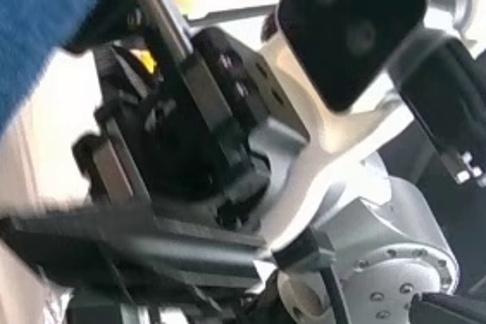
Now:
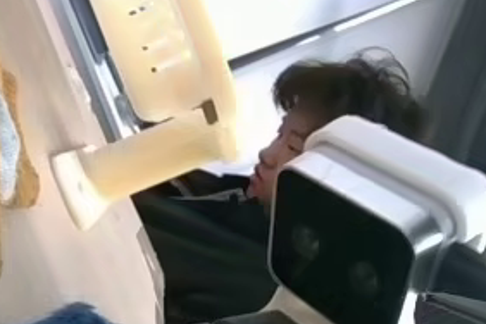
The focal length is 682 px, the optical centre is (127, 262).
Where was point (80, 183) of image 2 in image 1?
hidden
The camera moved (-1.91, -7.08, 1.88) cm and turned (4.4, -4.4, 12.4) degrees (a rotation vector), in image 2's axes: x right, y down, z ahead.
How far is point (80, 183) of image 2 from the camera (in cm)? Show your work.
Same point in image 1: hidden, so can't triangulate
Estimated depth ≈ 41.2 cm
